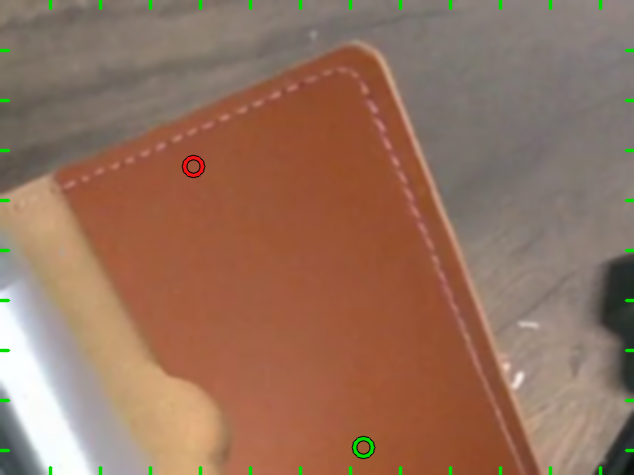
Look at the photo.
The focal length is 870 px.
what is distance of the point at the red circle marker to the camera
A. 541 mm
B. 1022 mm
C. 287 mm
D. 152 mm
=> D
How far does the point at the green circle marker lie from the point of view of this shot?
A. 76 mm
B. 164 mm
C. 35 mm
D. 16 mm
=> B
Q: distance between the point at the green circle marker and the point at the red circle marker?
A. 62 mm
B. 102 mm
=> A
